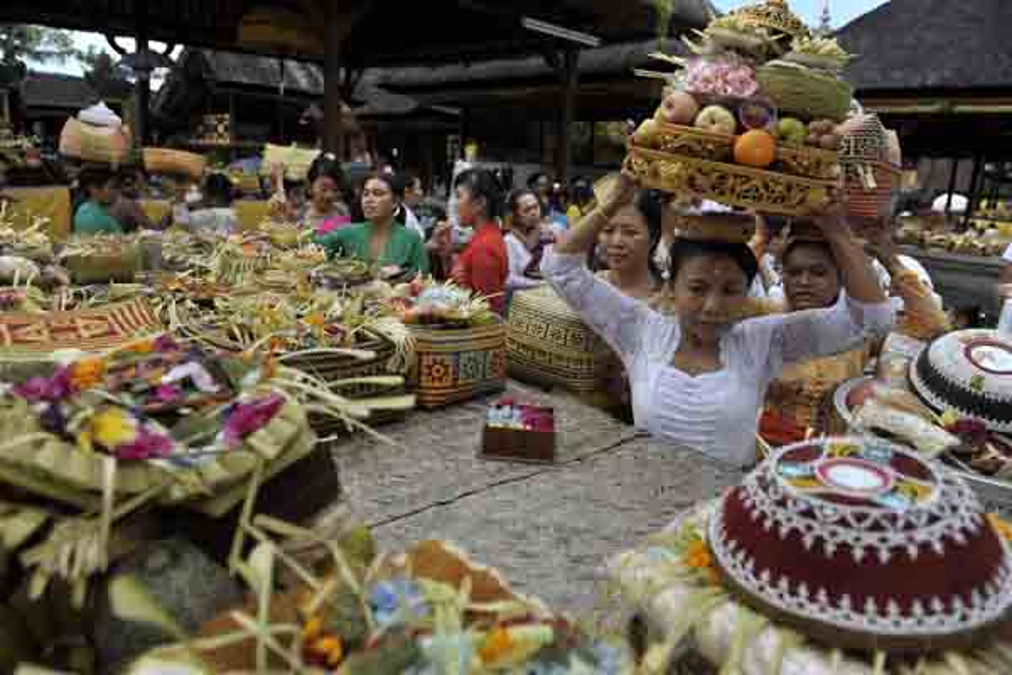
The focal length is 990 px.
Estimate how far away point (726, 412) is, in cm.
218.1
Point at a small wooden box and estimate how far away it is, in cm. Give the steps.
Location: (522, 441)
Opposite edges: (481, 448), (554, 436)
Span in the image = sqrt((554 - 481)**2 + (448 - 436)**2) = 74 px
Real span ~ 14.4 cm
Depth = focal length * real span / span in the image = 990 * 14.4 / 74 = 192.6 cm
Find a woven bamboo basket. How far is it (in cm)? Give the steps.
Location: (729, 183)
Opposite edges: (626, 162), (828, 201)
Span in the image = sqrt((828 - 626)**2 + (201 - 162)**2) = 206 px
Real span ~ 37.1 cm
Depth = focal length * real span / span in the image = 990 * 37.1 / 206 = 178.3 cm
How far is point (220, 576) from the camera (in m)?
1.246
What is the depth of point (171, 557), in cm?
123.4
